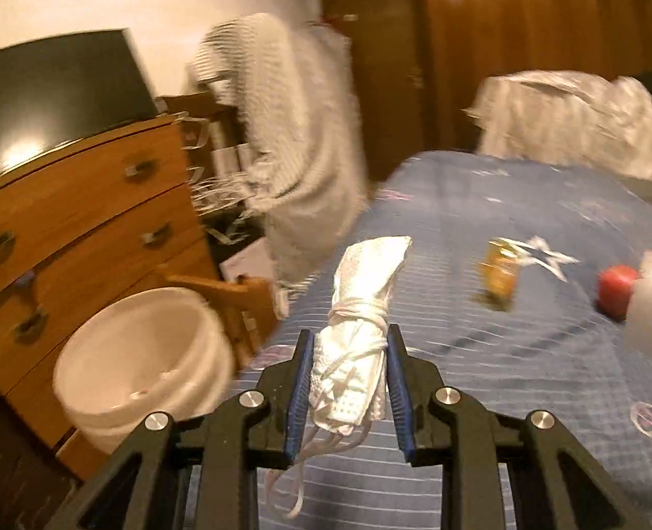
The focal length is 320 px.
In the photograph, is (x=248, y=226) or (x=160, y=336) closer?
(x=160, y=336)

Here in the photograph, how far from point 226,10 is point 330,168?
47.17 inches

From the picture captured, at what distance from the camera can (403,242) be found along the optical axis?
13.4 cm

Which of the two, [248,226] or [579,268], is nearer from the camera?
[579,268]

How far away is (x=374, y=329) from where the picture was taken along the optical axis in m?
0.113

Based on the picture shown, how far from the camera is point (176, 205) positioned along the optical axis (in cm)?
84.1

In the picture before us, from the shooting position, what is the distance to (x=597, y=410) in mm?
181

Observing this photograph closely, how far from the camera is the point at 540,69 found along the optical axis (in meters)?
1.411

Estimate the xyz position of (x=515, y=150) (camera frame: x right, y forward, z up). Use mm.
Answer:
(940, 1303, 582)

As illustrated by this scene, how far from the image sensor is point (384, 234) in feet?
1.889

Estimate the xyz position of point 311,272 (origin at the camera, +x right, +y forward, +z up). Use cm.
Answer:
(-6.5, 139.1, -3.4)

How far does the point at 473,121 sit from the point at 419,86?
0.720 metres

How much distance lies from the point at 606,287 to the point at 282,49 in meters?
1.549

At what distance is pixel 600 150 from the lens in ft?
3.525

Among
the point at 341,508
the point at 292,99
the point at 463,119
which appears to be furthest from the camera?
the point at 463,119

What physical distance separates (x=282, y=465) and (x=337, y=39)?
109.04 inches

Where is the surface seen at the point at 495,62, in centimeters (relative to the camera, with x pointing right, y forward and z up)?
(107.8, 153.1, 133.6)

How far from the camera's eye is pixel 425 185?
0.824 m

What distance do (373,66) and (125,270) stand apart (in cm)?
248.9

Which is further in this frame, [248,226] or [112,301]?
[248,226]

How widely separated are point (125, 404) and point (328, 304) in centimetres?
26.9

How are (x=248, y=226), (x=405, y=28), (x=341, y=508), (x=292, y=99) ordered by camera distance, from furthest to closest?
(x=405, y=28) → (x=292, y=99) → (x=248, y=226) → (x=341, y=508)

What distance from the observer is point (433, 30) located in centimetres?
159.3
